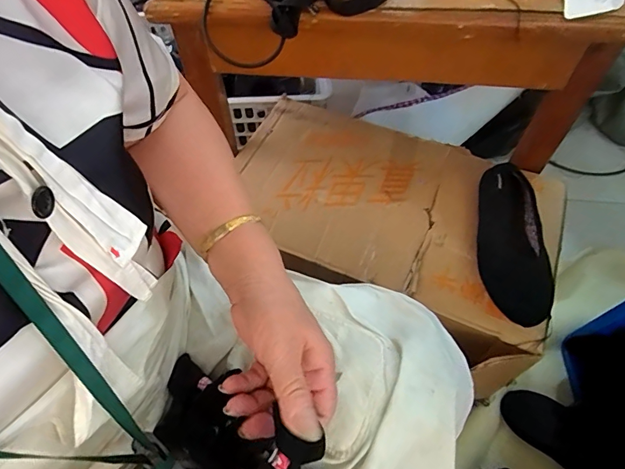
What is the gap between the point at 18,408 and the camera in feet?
0.760

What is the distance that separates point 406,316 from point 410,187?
11.37 inches

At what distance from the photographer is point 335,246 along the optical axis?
666 millimetres

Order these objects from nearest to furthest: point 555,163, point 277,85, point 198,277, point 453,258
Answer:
point 198,277
point 453,258
point 277,85
point 555,163

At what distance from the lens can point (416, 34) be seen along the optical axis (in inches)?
19.92

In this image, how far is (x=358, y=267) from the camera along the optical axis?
25.80 inches

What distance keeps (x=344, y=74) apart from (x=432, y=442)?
0.453 meters

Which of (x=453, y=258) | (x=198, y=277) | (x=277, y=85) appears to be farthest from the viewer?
(x=277, y=85)

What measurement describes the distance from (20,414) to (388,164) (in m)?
0.610

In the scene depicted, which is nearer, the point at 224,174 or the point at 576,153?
the point at 224,174

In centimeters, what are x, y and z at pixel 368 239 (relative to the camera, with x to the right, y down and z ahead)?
(8.7, 0.7, 66.3)

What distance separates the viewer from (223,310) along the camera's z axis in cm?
44.3

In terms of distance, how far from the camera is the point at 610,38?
1.625 ft

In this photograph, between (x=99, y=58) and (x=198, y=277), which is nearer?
(x=99, y=58)

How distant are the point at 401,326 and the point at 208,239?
0.228 metres

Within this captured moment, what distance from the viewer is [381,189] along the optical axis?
2.273 feet

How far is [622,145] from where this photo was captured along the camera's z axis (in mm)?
1116

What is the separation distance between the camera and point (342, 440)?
0.393 metres

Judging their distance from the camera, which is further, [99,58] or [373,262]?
[373,262]

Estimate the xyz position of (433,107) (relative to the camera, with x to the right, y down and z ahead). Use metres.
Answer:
(0.296, -0.311, 1.015)

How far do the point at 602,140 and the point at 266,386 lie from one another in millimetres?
1175

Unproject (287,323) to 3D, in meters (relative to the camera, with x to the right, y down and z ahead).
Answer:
(-0.018, 0.063, 0.304)

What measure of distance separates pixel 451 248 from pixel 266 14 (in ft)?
1.367
